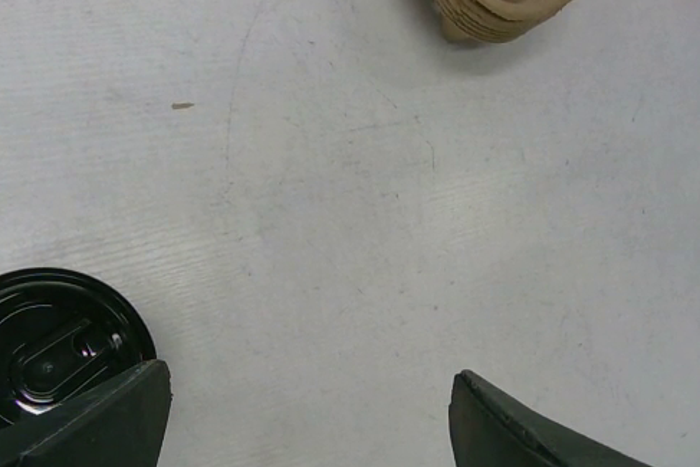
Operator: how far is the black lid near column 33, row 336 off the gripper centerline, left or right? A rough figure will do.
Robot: Left 0.13 m.
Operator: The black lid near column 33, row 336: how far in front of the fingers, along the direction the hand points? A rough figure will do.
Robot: 0.07 m.
